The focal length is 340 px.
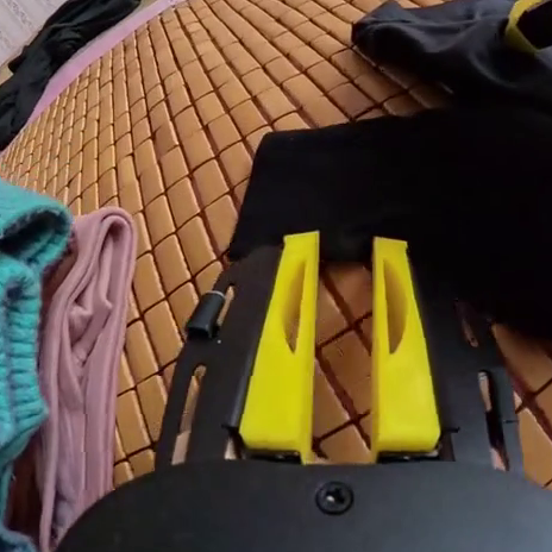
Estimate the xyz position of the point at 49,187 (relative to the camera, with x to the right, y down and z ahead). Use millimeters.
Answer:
(-253, -86, 322)

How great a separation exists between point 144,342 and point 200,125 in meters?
0.166

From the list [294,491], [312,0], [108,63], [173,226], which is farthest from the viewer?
[108,63]

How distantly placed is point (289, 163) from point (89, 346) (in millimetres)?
171

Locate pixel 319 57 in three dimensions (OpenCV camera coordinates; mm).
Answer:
(28, -173, 231)

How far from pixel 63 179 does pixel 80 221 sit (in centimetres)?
16.3

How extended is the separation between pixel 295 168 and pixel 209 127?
0.324 feet

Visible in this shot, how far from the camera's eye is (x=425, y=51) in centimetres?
17.0

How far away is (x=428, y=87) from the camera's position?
18.1 centimetres

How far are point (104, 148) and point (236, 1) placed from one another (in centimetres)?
24.1

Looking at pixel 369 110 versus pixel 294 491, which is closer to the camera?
pixel 294 491

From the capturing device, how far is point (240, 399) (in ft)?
0.242

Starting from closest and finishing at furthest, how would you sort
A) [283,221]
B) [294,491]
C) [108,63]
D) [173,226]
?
[294,491], [283,221], [173,226], [108,63]

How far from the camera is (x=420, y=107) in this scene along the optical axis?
0.179 meters

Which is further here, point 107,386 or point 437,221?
point 107,386

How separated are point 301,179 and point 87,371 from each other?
17.9cm

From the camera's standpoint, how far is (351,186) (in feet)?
0.564

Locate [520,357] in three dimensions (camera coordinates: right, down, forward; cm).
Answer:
(10.7, 4.0, 12.2)

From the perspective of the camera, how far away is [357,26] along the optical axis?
205 millimetres

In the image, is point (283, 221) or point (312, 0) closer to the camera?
point (283, 221)

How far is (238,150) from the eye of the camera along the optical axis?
224mm

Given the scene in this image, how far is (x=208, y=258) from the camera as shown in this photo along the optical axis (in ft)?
0.664

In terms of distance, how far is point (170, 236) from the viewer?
0.220 metres
